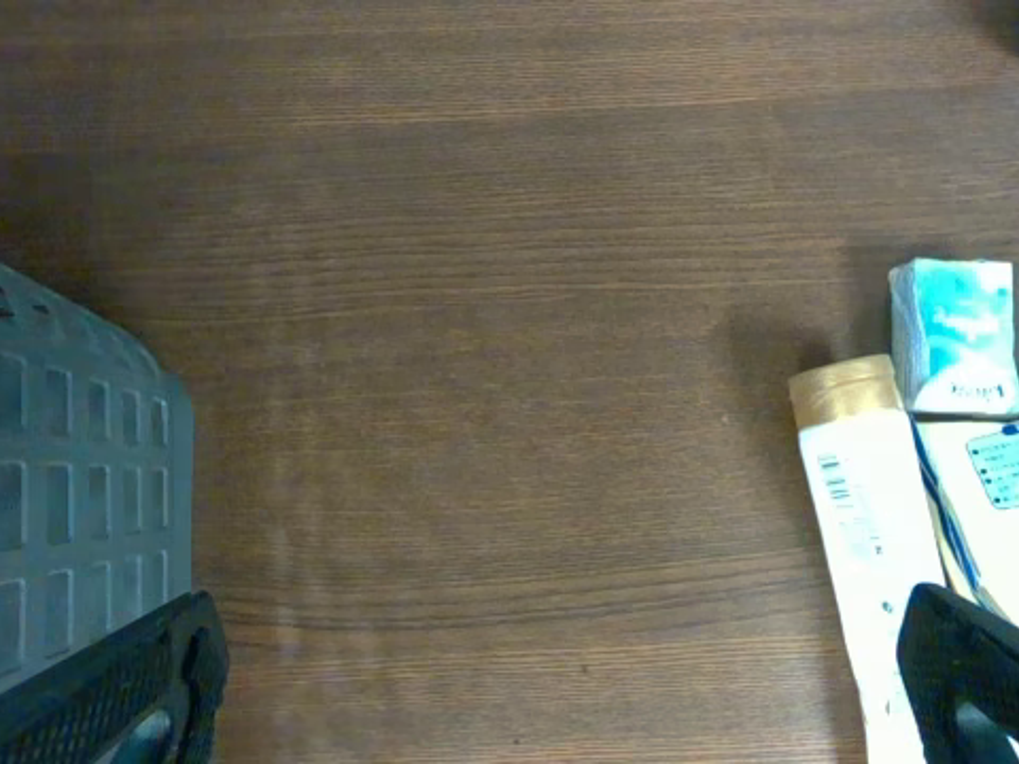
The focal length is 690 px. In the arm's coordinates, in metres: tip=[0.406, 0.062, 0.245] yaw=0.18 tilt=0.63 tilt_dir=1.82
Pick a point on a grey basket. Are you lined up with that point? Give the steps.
Grey basket: at (39, 412)
Going straight down, the gripper lands at: (587, 537)
Error right in the image ≈ -0.182 m
Error up in the image ≈ 0.044 m
Image right, in the arm's axes = (cos(yaw), sin(yaw)) = (cos(0.18), sin(0.18)) = (0.984, 0.179)
Image up, in the arm's axes = (-sin(yaw), cos(yaw)) = (-0.179, 0.984)
Move = error right × image right + error up × image up = -0.182 × (0.984, 0.179) + 0.044 × (-0.179, 0.984) = (-0.187, 0.011) m
Goal = tip + move = (0.406, 0.062) + (-0.187, 0.011) = (0.219, 0.073) m
Length of the move = √((-0.187)² + 0.011²) = 0.187 m
Lined up (within 0.02 m)? 0.187 ≥ 0.02, so no
